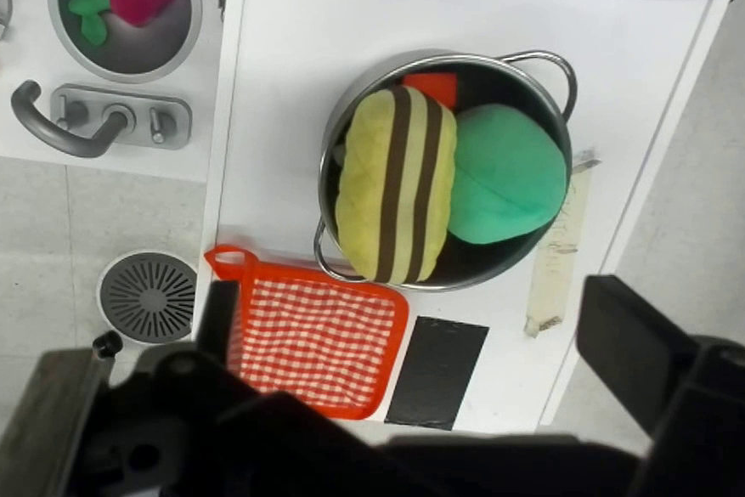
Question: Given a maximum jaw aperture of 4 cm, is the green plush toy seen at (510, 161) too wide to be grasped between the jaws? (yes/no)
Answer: yes

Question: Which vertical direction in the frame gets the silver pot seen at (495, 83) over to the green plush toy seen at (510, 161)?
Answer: down

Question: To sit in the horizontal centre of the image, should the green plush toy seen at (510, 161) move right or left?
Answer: left

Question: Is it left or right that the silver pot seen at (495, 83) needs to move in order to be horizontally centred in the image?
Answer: left

